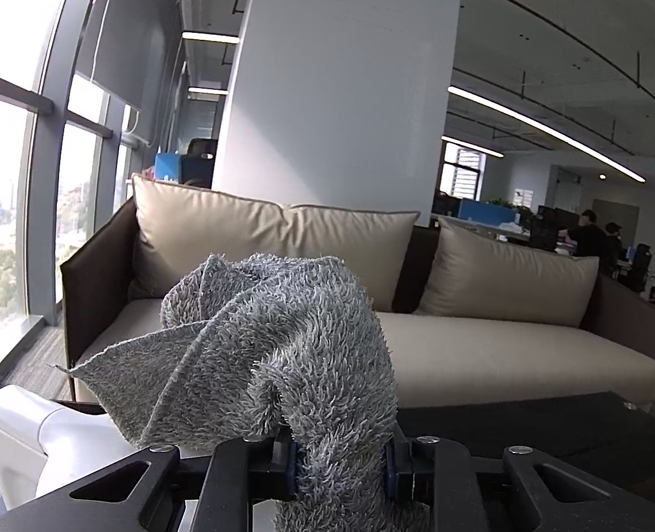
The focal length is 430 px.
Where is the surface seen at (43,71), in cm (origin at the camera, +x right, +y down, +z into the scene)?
(-151.3, -109.0, 172.5)

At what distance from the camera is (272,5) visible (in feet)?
5.311

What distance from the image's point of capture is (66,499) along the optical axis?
0.064 m

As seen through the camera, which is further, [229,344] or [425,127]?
[425,127]

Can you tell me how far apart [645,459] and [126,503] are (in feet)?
2.776

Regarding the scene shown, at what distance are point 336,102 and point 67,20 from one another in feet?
5.348

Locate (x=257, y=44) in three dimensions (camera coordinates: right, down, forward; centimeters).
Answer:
(-30.6, -95.7, 163.1)

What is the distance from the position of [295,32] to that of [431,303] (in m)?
1.304

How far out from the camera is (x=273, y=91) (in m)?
1.681

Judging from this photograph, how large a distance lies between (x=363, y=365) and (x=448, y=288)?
1581 mm

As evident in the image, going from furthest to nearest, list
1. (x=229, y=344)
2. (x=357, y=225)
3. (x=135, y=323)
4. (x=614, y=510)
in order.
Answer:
1. (x=357, y=225)
2. (x=135, y=323)
3. (x=229, y=344)
4. (x=614, y=510)

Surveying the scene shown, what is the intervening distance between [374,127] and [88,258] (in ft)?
4.378

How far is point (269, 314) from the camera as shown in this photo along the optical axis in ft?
0.378

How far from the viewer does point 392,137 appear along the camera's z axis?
1852 millimetres

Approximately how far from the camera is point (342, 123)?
5.828 ft

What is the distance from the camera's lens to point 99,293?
96.4 cm

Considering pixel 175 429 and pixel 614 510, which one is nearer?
pixel 614 510

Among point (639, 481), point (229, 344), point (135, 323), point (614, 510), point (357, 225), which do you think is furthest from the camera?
point (357, 225)

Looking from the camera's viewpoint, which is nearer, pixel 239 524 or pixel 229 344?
pixel 239 524

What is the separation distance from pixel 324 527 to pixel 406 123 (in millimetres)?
1944

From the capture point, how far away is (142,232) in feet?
4.070

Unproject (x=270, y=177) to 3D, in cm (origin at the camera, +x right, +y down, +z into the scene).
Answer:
(-23.6, -37.0, 174.1)

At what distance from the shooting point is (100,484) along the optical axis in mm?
73
